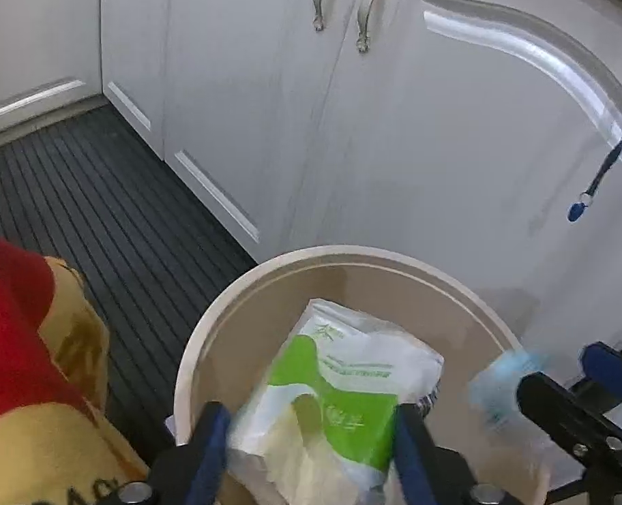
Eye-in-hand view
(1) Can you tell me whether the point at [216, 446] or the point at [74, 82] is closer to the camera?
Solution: the point at [216, 446]
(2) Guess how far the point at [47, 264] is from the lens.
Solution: 31.7 cm
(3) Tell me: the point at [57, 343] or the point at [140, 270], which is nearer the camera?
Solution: the point at [57, 343]
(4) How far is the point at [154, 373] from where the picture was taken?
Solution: 68.0 cm
